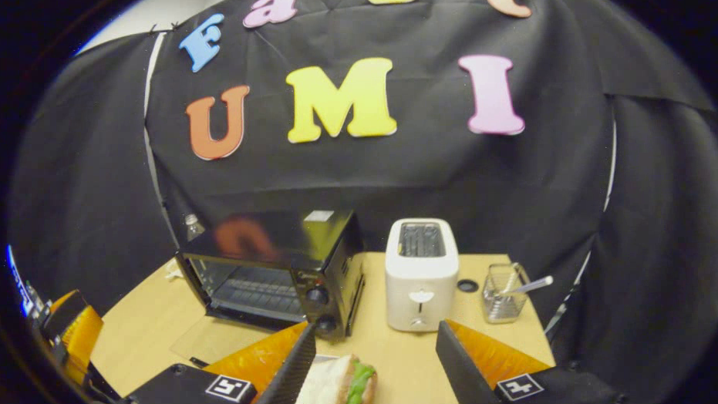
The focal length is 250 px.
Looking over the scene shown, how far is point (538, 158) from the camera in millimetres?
644

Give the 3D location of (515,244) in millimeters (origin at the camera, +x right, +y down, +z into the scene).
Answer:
(558, 158, 746)

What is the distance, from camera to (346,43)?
665 mm

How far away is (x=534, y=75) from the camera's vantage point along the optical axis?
1.790 ft

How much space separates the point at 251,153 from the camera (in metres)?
0.800

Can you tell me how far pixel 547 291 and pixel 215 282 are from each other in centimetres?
117.9

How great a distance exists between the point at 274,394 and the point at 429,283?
0.364 m

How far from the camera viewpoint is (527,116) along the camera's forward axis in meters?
0.611

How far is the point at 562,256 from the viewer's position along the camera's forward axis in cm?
69.9

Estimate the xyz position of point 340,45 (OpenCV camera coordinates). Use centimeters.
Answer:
(-6.7, -59.4, 67.1)

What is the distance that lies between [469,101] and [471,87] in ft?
0.180

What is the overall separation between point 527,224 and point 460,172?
32.4 cm

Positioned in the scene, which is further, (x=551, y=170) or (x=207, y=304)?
(x=551, y=170)

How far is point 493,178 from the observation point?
70.5 centimetres

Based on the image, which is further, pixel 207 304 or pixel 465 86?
pixel 465 86

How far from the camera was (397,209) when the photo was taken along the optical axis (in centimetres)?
80.0

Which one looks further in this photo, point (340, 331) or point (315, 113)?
point (315, 113)

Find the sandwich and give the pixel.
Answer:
(337,390)
